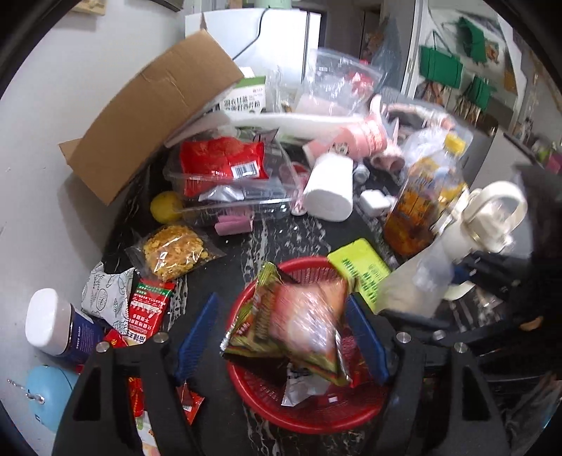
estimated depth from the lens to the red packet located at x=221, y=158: 13 inches
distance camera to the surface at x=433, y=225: 10 inches
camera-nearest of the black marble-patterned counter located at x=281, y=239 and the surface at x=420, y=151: the black marble-patterned counter located at x=281, y=239
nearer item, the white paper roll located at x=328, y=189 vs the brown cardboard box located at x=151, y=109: the brown cardboard box
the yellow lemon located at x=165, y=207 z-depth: 12 inches
